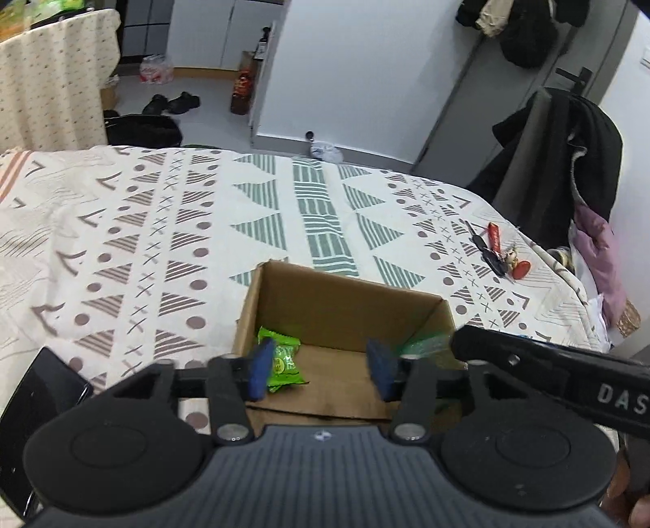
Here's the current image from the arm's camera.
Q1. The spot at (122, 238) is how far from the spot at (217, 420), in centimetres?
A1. about 34.4 centimetres

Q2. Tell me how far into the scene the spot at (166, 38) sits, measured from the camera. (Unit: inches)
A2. about 75.7 inches

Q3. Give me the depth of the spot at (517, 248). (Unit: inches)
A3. about 20.3 inches

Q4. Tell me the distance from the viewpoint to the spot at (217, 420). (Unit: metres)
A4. about 0.063 metres

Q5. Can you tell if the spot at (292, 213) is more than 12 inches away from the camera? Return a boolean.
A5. true

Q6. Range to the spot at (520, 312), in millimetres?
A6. about 414 millimetres

